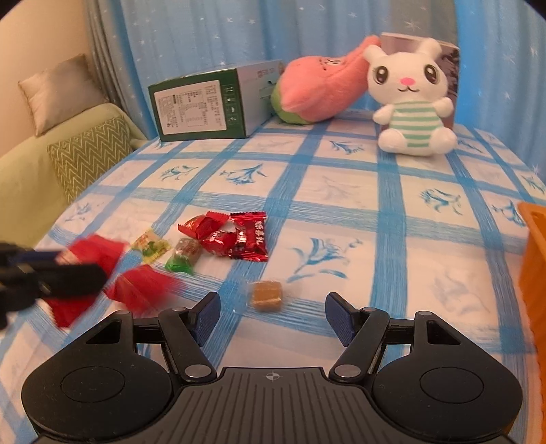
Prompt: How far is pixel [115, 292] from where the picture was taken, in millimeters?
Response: Approximately 166 millimeters.

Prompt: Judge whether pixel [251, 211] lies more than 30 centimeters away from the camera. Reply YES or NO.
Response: NO.

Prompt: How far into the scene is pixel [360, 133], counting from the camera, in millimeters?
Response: Approximately 408 millimeters.

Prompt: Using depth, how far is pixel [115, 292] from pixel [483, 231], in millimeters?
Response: Approximately 352 millimeters.

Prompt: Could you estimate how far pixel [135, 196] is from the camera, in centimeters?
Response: Approximately 33 centimeters.

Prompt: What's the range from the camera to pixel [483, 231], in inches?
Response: Approximately 8 inches.

